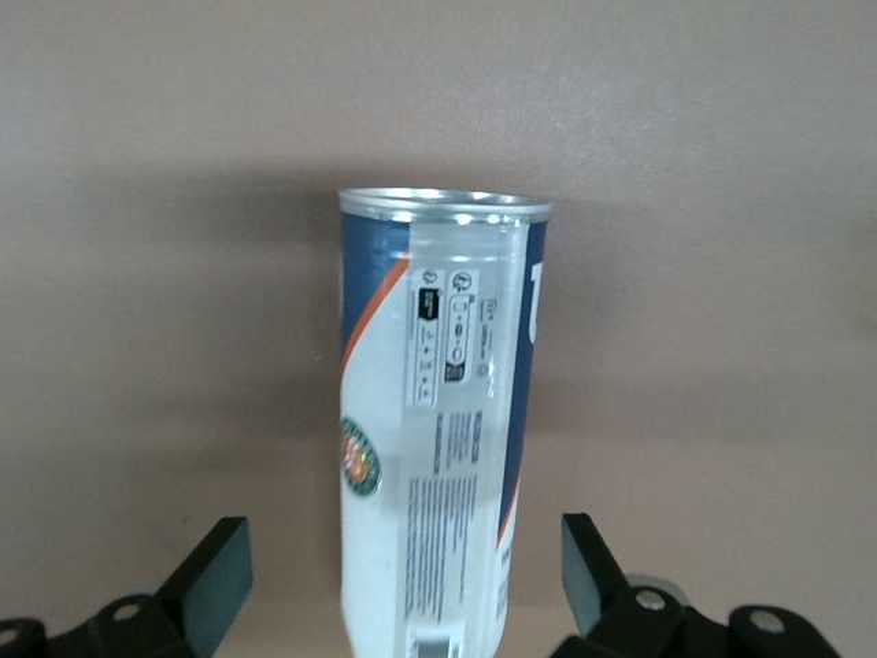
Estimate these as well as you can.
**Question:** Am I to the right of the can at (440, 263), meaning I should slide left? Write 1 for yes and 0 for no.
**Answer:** 0

